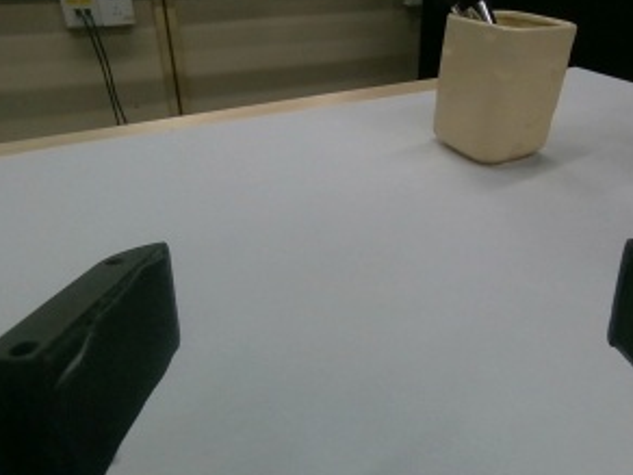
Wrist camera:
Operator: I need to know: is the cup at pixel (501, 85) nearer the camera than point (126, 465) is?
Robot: Nope.
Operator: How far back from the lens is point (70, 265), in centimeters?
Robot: About 27.4 centimeters.
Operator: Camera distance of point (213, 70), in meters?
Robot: About 1.506 meters.
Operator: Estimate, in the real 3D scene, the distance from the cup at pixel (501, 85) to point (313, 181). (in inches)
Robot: About 6.3 inches.
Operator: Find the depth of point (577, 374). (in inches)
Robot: About 8.1 inches.
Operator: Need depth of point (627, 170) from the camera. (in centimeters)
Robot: About 38.1 centimeters.
